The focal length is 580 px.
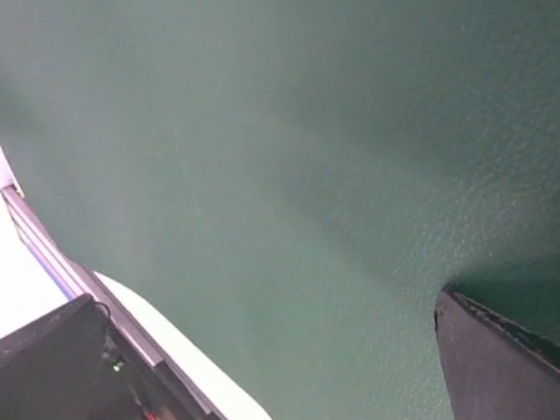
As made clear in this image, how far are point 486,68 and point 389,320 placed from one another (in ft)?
0.276

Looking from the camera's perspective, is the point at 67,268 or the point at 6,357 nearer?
the point at 6,357

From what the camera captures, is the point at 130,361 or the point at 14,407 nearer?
the point at 14,407

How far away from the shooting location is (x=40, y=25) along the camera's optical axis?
0.938ft

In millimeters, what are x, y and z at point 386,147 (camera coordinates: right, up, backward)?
(26, 15, -140)

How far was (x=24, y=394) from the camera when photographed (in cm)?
10.0

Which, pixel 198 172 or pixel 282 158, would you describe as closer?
pixel 282 158

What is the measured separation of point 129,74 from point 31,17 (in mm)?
94

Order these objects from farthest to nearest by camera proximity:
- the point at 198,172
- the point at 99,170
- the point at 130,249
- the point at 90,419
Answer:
the point at 90,419
the point at 130,249
the point at 99,170
the point at 198,172

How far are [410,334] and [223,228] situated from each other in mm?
97

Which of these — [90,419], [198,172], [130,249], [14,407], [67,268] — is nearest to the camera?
[14,407]

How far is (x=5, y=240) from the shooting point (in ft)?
2.238

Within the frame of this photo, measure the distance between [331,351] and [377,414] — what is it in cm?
2.7

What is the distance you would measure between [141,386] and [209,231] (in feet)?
0.829

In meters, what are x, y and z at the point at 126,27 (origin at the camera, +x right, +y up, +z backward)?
(-0.058, 0.069, -0.220)

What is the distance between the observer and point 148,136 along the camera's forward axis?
9.80 inches

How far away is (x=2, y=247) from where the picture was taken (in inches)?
26.91

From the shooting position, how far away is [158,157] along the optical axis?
0.822 ft

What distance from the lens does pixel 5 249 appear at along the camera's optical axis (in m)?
0.686

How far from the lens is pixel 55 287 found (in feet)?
2.077

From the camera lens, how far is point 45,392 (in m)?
0.109

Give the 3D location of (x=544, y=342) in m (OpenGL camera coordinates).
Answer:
(0.049, -0.025, -0.106)
